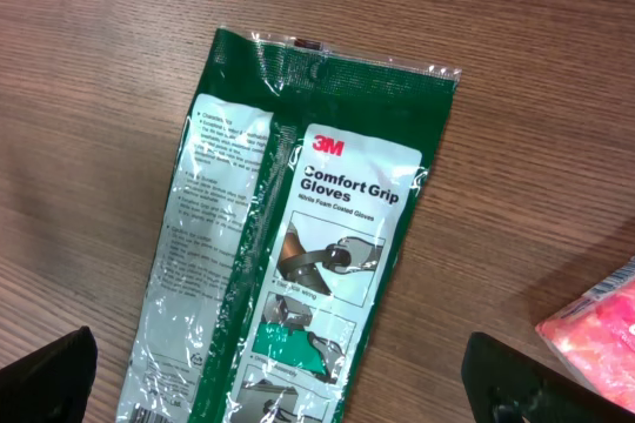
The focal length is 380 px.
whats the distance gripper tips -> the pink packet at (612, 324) ~156 millimeters
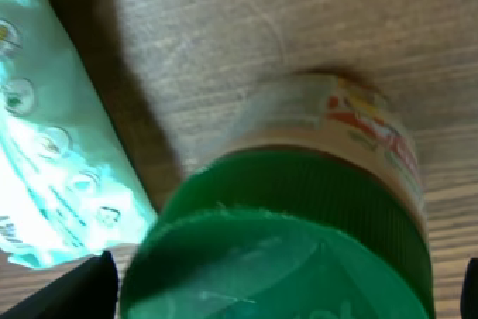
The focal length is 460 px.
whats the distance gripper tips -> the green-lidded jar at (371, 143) ~39 millimeters
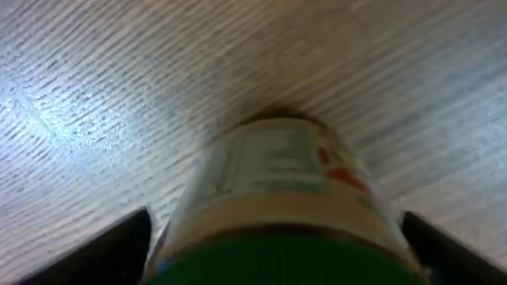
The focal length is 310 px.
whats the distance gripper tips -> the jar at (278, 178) ~28 millimeters
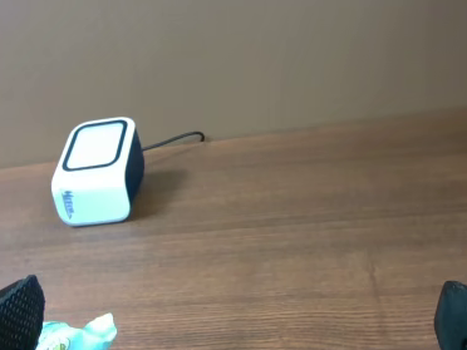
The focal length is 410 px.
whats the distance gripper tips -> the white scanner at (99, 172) ~398 millimeters
